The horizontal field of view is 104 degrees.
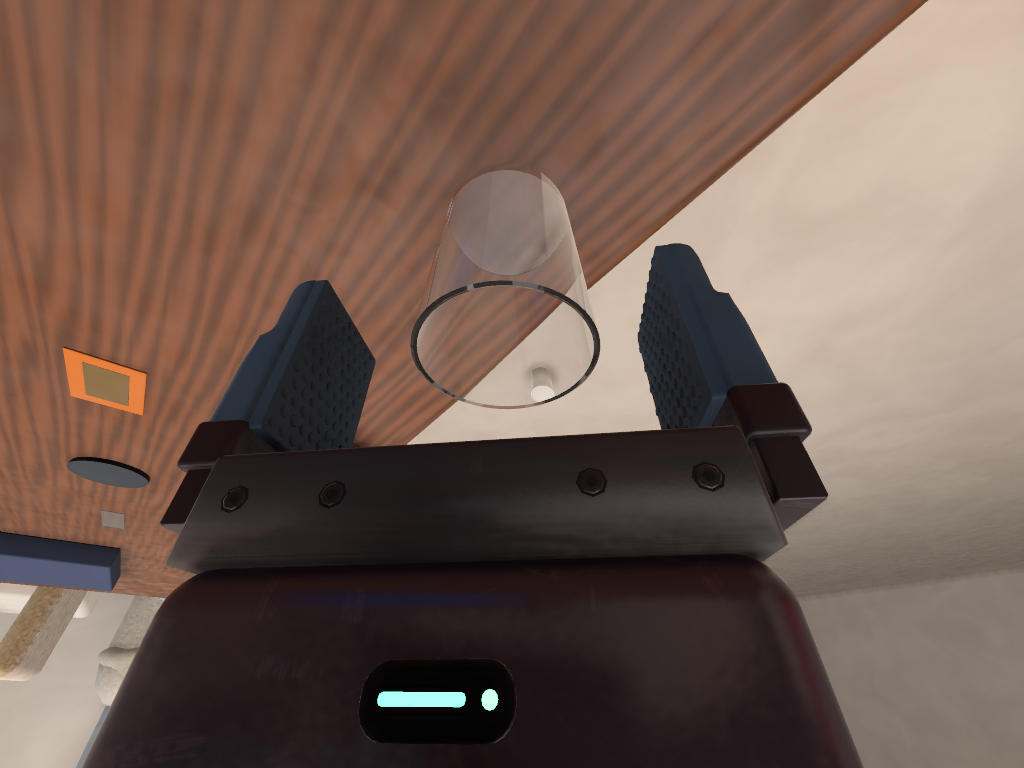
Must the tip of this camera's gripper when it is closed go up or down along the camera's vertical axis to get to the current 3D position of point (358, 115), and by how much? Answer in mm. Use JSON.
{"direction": "up", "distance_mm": 99}

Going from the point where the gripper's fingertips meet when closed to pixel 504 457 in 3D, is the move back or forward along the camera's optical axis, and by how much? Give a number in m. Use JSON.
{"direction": "back", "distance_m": 0.062}

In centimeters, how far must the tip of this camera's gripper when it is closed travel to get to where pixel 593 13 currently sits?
12.8

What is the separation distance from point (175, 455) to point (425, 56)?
493 millimetres

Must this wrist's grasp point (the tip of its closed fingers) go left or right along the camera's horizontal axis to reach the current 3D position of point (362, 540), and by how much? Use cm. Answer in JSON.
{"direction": "left", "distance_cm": 1.8}

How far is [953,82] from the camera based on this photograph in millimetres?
820

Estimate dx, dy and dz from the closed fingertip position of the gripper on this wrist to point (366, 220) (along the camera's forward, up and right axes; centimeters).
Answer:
(9.2, 6.8, -7.6)

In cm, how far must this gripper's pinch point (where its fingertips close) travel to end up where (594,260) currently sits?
13.6

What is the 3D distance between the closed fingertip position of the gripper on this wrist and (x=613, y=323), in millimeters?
1296

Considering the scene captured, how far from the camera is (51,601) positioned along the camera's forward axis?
42.81 inches

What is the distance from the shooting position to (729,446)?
6.4 cm

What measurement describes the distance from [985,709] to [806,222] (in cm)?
596.1

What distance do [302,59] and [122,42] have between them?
0.233 feet

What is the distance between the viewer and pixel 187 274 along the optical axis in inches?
9.86

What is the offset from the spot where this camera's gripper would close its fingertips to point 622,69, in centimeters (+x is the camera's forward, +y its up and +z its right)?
(3.8, 10.9, 5.2)

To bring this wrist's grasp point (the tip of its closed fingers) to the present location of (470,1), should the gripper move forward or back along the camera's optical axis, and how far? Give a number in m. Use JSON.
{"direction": "forward", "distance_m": 0.022}

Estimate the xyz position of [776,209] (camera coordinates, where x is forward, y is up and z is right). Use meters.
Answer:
(1.038, 0.457, 0.693)

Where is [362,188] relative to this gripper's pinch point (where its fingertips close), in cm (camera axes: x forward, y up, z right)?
(7.8, 7.9, -7.3)

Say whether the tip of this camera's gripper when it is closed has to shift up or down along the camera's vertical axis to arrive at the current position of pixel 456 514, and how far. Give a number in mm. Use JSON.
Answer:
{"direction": "down", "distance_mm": 44}

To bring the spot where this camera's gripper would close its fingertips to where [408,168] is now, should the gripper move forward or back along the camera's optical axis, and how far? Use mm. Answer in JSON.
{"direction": "forward", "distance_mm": 70}
